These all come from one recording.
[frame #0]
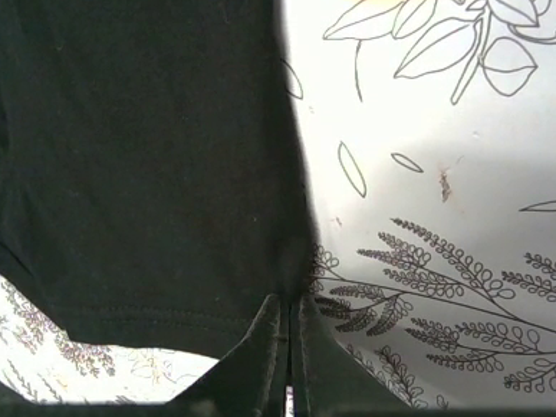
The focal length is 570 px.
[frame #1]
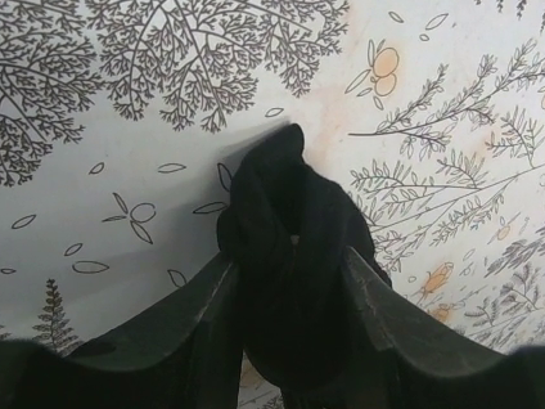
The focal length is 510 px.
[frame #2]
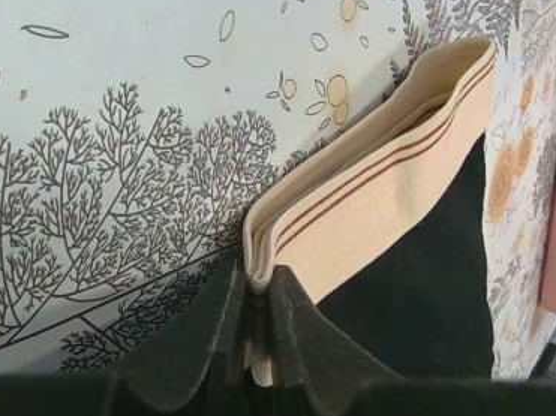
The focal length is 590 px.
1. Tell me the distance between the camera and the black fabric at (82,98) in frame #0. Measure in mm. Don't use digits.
One hundred seventy-one millimetres.
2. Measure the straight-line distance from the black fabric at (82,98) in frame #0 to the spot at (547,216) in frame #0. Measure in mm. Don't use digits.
One hundred thirty-two millimetres.
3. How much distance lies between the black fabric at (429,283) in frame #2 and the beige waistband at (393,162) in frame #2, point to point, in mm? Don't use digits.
Eighty millimetres.
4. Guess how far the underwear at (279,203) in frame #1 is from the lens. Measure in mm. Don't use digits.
One hundred forty-six millimetres.
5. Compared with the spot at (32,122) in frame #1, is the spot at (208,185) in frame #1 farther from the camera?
Yes.
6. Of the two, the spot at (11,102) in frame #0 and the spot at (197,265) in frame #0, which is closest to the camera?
The spot at (197,265) in frame #0.
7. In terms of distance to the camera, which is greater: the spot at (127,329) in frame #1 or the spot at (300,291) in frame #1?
The spot at (300,291) in frame #1.
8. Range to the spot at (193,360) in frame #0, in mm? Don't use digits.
One hundred ninety-eight millimetres.
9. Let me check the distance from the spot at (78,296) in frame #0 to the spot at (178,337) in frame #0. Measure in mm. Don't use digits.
Fifty-three millimetres.
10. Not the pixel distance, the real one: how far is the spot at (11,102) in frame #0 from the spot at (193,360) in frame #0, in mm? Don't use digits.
One hundred seven millimetres.
